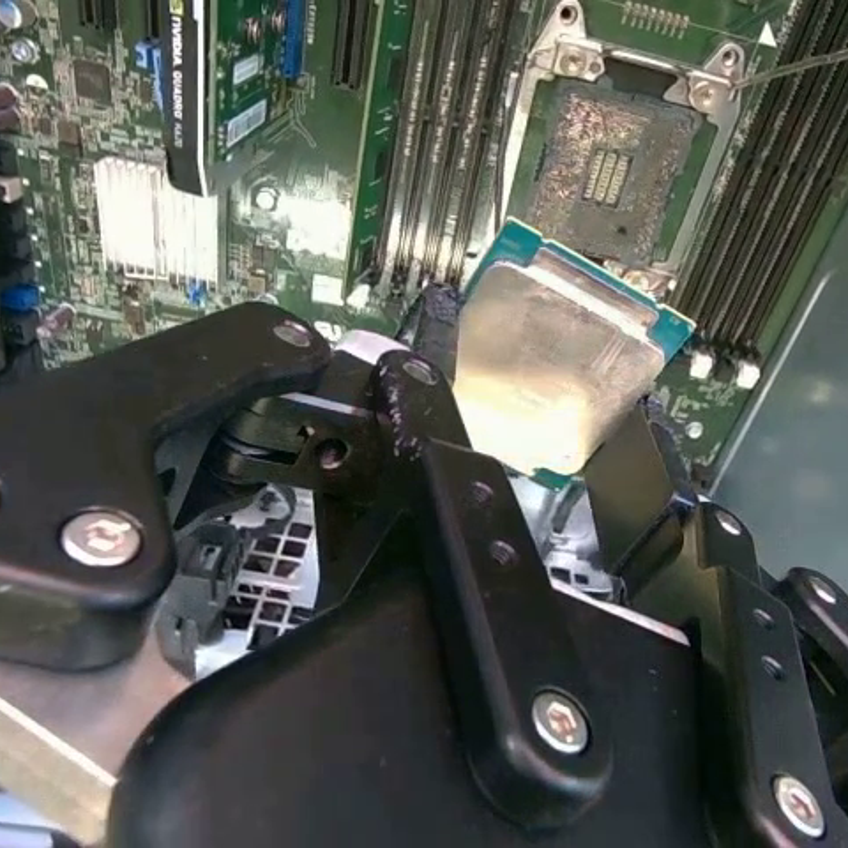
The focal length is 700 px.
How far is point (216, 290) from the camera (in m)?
0.28
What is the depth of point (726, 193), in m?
0.26
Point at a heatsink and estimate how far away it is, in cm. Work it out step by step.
Position in the image: (158, 228)
Opposite edges: (97, 215), (217, 228)
Span in the image = √((217 − 97)² + (228 − 215)²) = 121 px
Physical span ≈ 4.4 cm
Distance = focal length × physical span ÷ span in the image = 700 × 4.4 ÷ 121 = 25.5 cm
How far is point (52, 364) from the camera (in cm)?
30.4
